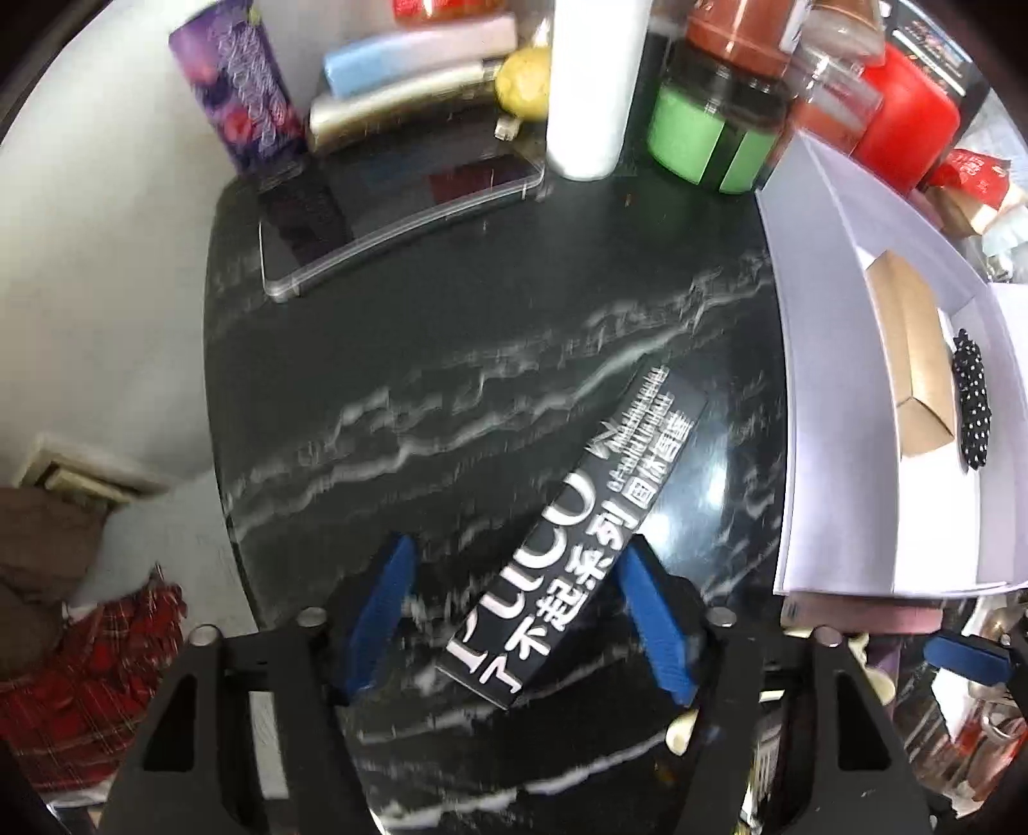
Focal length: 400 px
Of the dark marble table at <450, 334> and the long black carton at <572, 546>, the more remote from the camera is the dark marble table.
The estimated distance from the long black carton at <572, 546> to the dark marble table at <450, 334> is 8.9 centimeters.
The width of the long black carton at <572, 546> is 2.6 centimeters.
